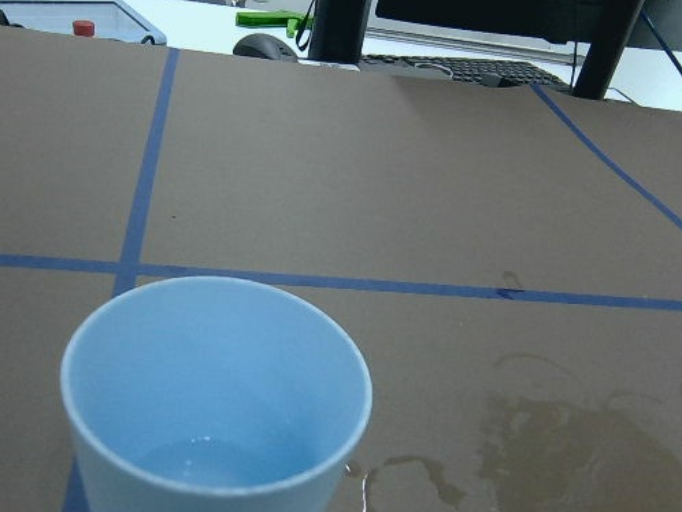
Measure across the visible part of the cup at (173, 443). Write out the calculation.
Physical size: about 6.2 cm
Endpoints: (74, 443), (355, 443)
Apparent size = 355 - 74 = 281 px
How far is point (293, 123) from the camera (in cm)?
53.2
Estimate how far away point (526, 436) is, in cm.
27.5
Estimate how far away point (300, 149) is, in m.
0.49
